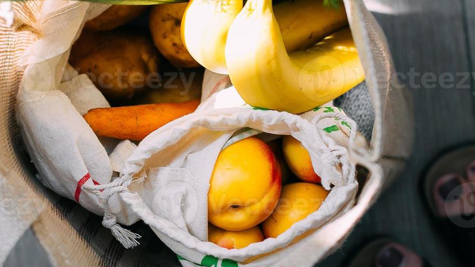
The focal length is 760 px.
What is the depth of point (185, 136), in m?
0.560
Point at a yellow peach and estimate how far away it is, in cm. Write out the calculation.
Location: (243, 185)
Endpoints: (228, 229), (260, 139)
Apparent span = √((260 − 228)² + (229 − 139)²) = 96 px
Real span ≈ 6.9 cm
Distance = focal length × real span ÷ apparent span = 760 × 6.9 ÷ 96 = 54.6 cm
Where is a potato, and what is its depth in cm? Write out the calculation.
Location: (116, 62)
Endpoints: (71, 50), (158, 75)
Apparent span = √((158 − 71)² + (75 − 50)²) = 91 px
Real span ≈ 7.4 cm
Distance = focal length × real span ÷ apparent span = 760 × 7.4 ÷ 91 = 61.8 cm
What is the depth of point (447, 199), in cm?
72.6
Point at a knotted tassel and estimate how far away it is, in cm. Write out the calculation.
Location: (109, 217)
Endpoints: (110, 183), (125, 247)
Apparent span = √((125 − 110)² + (247 − 183)²) = 66 px
Real span ≈ 4.8 cm
Distance = focal length × real span ÷ apparent span = 760 × 4.8 ÷ 66 = 55.3 cm
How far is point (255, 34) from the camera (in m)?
0.506
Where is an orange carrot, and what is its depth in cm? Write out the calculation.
Location: (135, 119)
Endpoints: (89, 126), (197, 105)
Apparent span = √((197 − 89)² + (126 − 105)²) = 110 px
Real span ≈ 8.6 cm
Distance = focal length × real span ÷ apparent span = 760 × 8.6 ÷ 110 = 59.4 cm
